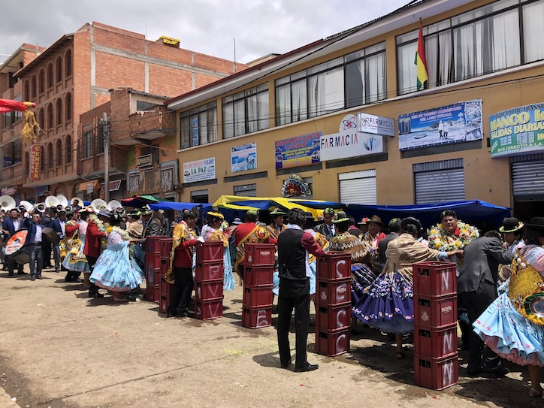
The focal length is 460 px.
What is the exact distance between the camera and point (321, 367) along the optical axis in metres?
5.59

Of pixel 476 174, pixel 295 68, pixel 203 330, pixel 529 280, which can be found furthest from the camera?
pixel 295 68

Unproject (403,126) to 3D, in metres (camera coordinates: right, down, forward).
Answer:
(4.30, -2.54, 14.88)

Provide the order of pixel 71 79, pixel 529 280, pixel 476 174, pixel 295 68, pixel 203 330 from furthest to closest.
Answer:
pixel 71 79 > pixel 295 68 > pixel 476 174 > pixel 203 330 > pixel 529 280

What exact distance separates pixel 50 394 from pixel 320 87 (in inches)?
613

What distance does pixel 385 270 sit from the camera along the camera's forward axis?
6.09 m

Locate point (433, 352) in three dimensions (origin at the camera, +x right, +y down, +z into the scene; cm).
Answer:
(172, 158, 481)

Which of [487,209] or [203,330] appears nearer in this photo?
[203,330]

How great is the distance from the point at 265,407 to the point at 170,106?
76.8 feet

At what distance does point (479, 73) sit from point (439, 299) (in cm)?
1066

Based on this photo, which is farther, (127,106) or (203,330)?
(127,106)

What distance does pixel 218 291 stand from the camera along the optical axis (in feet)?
26.7

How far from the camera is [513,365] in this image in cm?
575

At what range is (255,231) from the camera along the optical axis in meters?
8.11

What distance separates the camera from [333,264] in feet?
19.4

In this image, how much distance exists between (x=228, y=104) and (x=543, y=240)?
1997 cm

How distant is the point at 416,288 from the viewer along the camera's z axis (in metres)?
5.00

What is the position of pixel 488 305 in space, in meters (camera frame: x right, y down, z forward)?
(2.54, 1.19, 5.31)

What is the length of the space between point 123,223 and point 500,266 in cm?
859

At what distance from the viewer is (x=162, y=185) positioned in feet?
87.9

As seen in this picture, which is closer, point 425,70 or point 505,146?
point 505,146

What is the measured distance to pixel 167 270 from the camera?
847 cm

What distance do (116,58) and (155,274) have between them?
29.0m
